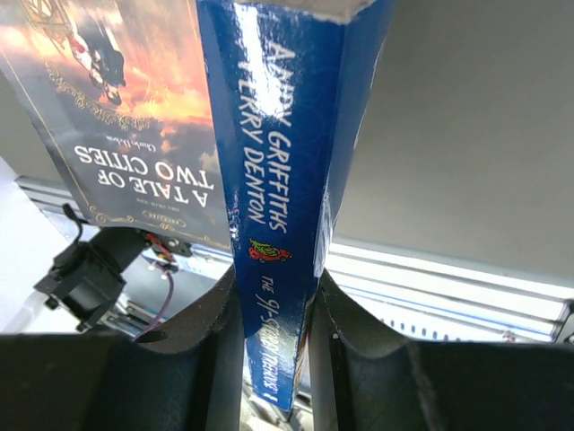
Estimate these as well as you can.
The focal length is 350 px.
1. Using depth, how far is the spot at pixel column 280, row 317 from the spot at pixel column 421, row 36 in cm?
That's roughly 16.6 cm.
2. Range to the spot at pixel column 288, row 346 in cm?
Its depth is about 12.8 cm.
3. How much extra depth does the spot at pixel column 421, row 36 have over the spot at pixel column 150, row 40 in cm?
The spot at pixel column 421, row 36 sits 2.6 cm further back.
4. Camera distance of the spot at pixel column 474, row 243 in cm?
About 26.5 cm from the camera.
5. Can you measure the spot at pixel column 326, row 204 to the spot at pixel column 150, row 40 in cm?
Around 13.5 cm, point to point.
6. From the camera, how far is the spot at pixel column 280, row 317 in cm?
Somewhere near 11.6 cm.
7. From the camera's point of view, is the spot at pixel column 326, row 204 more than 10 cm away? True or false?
False.
